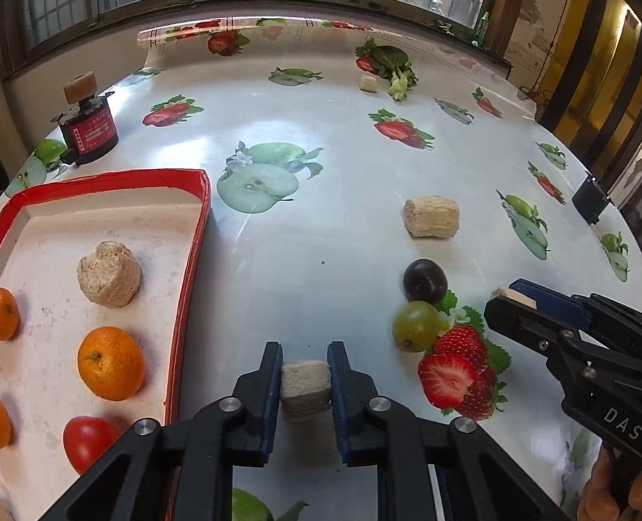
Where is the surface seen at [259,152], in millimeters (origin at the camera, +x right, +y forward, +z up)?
(-52, 228, 94)

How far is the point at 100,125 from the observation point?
0.624 feet

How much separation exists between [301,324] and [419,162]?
204 mm

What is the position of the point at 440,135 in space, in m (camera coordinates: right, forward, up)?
(0.151, 0.309, 0.157)

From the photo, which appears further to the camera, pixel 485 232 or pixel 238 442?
pixel 485 232

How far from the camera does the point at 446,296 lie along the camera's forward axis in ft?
0.56

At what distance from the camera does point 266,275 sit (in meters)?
0.16

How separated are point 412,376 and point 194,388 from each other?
0.11 metres

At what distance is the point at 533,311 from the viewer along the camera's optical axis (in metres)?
0.11

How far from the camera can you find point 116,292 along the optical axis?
116 millimetres

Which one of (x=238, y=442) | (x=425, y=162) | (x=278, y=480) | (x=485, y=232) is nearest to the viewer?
(x=238, y=442)

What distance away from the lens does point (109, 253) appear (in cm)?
11.8

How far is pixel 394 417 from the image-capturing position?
0.228 ft

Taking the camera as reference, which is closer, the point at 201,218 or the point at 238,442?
the point at 238,442

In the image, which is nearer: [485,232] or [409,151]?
[485,232]

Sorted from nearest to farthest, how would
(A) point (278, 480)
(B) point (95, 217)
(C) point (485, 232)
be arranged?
(A) point (278, 480) → (B) point (95, 217) → (C) point (485, 232)

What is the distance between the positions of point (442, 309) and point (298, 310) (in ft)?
0.29

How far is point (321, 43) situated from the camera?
15.64 inches

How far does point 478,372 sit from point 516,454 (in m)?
0.07

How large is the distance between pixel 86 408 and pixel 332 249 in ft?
0.57

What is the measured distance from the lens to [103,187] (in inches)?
6.10

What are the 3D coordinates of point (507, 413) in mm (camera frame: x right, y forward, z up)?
(118, 128, -92)

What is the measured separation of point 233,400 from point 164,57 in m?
0.55
